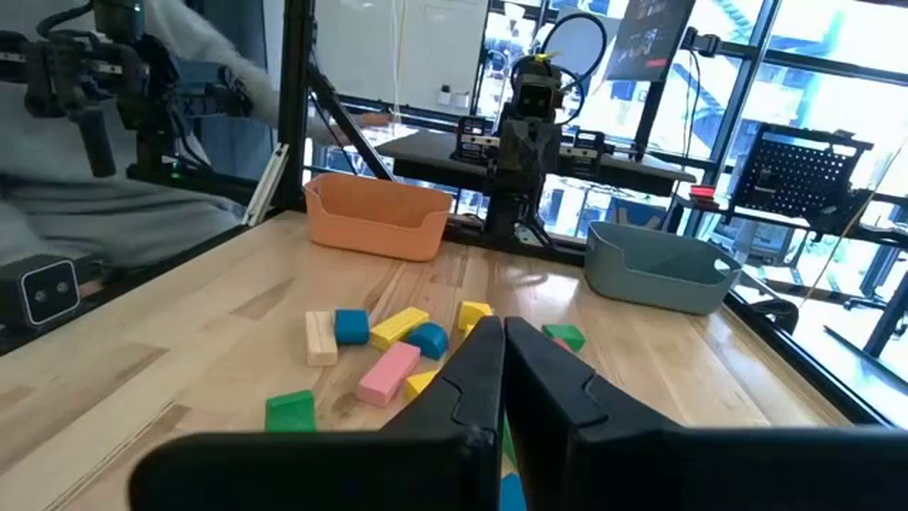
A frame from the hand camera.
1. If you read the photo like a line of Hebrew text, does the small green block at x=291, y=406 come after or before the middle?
after
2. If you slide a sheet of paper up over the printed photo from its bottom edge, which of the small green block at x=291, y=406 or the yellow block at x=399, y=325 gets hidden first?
the small green block
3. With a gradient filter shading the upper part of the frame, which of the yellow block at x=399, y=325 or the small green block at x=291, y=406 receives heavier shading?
the yellow block
